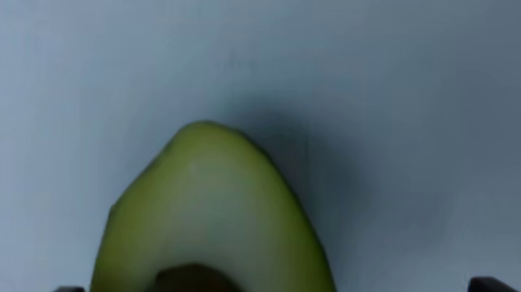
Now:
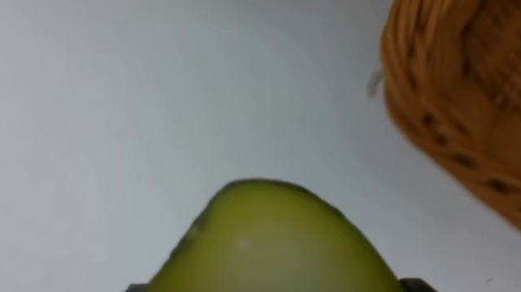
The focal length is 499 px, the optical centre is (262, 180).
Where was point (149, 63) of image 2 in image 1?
out of view
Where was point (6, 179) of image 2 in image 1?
out of view
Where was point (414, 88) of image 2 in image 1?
out of view
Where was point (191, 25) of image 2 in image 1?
out of view
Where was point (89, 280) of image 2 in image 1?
[6, 190]
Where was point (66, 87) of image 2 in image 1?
out of view
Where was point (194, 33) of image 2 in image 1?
out of view
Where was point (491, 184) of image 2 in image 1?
out of view
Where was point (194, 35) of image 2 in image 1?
out of view
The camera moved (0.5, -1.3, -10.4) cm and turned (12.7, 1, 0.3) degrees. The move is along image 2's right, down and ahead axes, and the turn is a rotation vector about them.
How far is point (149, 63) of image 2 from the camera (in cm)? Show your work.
Same point in image 1: out of view, so can't triangulate
Depth by eye ≈ 24.0 cm
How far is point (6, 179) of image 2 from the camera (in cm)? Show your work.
Same point in image 1: out of view, so can't triangulate
Depth by eye ≈ 24.9 cm
